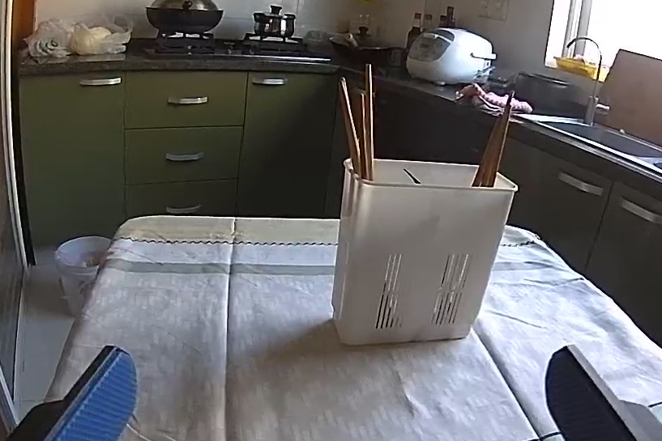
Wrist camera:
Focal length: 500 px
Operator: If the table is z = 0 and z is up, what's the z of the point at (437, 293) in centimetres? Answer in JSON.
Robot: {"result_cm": 5.5}
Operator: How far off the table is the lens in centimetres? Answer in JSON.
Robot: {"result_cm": 27.6}
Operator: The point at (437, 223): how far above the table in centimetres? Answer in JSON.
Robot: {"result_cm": 12.5}
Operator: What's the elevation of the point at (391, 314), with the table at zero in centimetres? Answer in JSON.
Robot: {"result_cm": 3.6}
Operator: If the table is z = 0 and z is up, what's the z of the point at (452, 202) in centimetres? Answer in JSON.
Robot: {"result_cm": 14.4}
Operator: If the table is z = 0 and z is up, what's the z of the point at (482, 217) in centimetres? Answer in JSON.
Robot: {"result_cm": 13.1}
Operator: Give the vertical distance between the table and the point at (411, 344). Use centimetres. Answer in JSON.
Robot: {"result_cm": 0.0}
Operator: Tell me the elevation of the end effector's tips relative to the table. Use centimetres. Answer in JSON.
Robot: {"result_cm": 19.4}
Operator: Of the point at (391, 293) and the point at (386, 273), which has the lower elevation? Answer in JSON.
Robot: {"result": "point at (391, 293)"}
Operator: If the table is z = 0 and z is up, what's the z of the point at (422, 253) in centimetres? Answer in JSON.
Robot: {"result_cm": 9.7}
